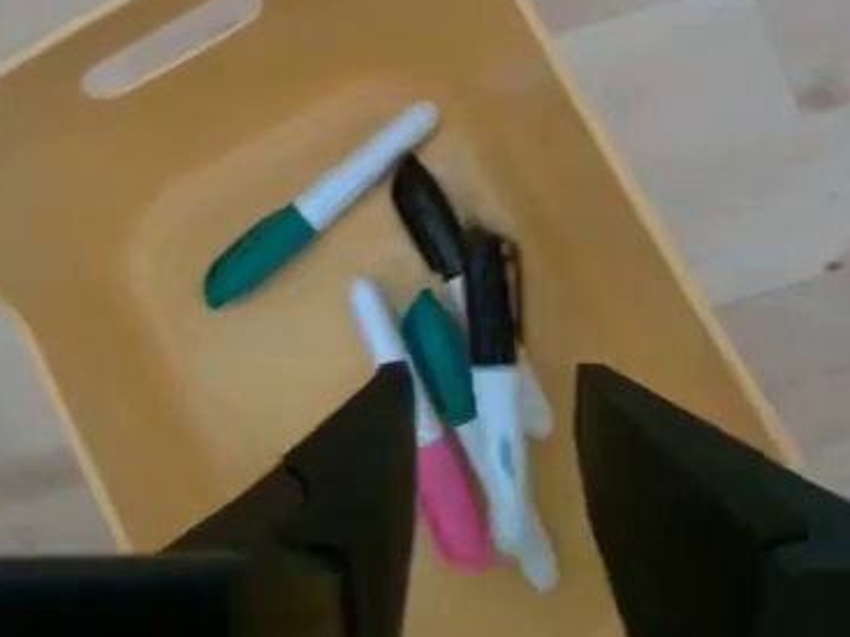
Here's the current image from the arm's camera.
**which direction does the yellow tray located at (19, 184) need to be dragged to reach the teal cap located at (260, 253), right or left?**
right

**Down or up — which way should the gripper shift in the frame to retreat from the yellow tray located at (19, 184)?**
down

